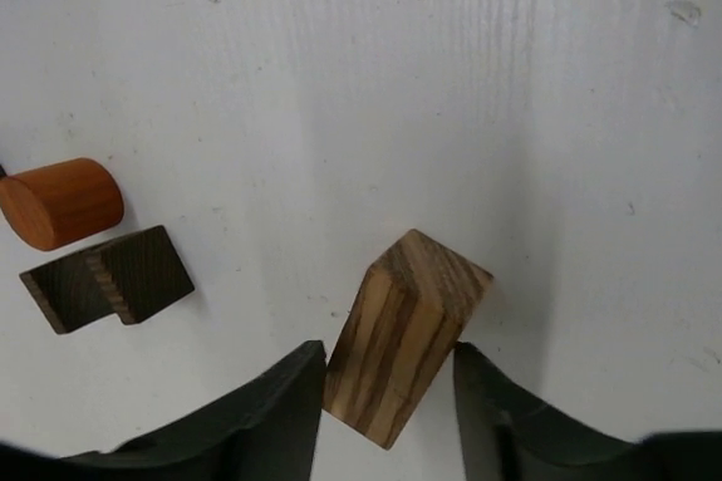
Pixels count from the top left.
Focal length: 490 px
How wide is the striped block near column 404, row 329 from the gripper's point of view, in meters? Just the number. 0.029
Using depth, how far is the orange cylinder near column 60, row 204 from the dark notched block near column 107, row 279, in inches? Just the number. 1.3
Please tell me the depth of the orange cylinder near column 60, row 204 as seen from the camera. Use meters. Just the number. 0.175
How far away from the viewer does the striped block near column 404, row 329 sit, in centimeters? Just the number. 13.0
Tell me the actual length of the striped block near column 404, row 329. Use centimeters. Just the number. 6.2
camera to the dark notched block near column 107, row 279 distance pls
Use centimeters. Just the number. 17.5
